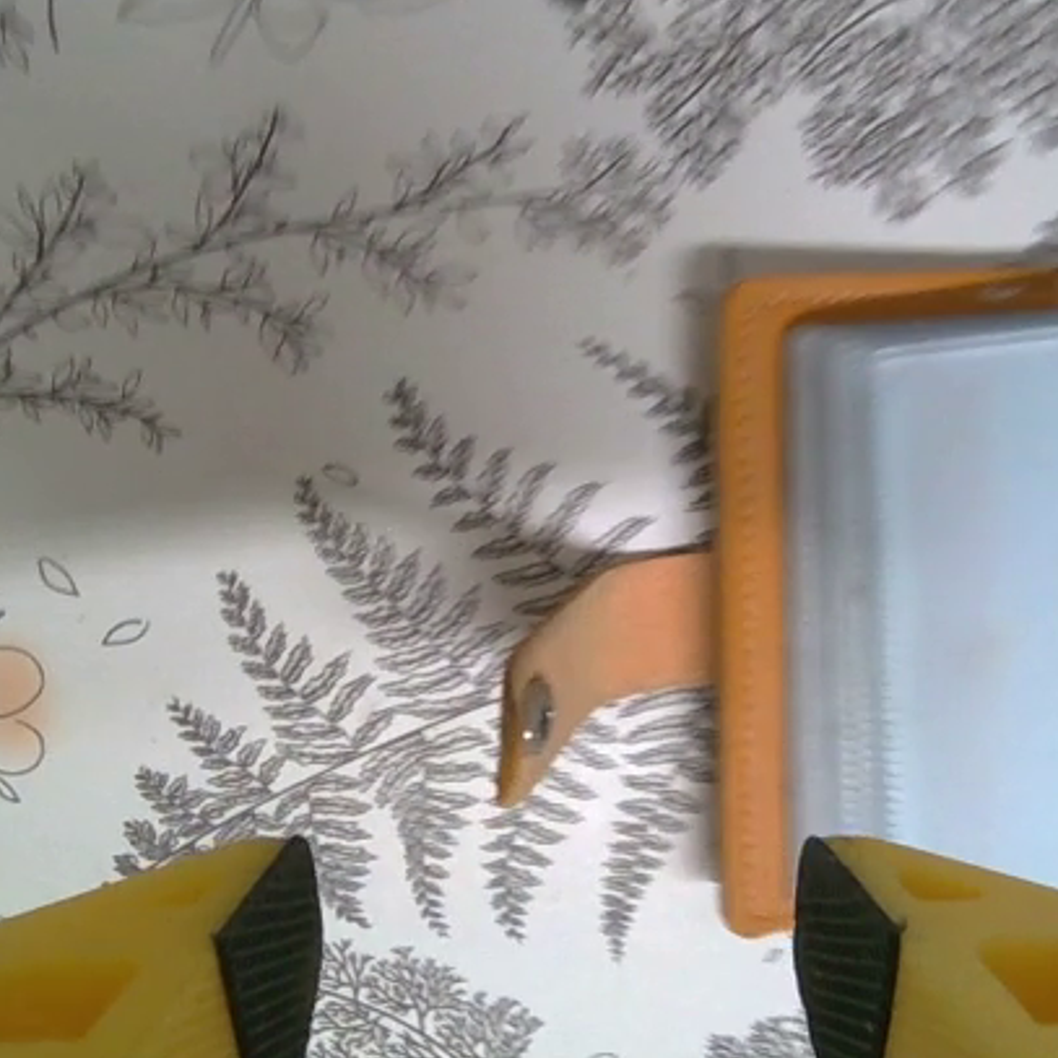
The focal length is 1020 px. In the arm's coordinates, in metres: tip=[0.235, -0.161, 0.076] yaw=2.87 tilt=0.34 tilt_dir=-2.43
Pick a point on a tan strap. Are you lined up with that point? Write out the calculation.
Tan strap: at (632, 630)
Spot straight below the gripper: (477, 665)
Gap right in the picture ≈ 0.025 m
Gap up in the picture ≈ 0.004 m
Picture right, in the arm's axes = (cos(yaw), sin(yaw)) = (cos(2.87), sin(2.87)) = (-0.963, 0.268)
Picture up, in the arm's axes = (-sin(yaw), cos(yaw)) = (-0.268, -0.963)
Move = gap right * picture right + gap up * picture up = 0.025 * (-0.963, 0.268) + 0.004 * (-0.268, -0.963) = (-0.025, 0.003) m
Goal = tip + move = (0.235, -0.161) + (-0.025, 0.003) = (0.210, -0.158) m
Length of the move = sqrt((-0.025)^2 + 0.003^2) = 0.025 m
Lined up (within 0.02 m)? 0.025 >= 0.02, so no
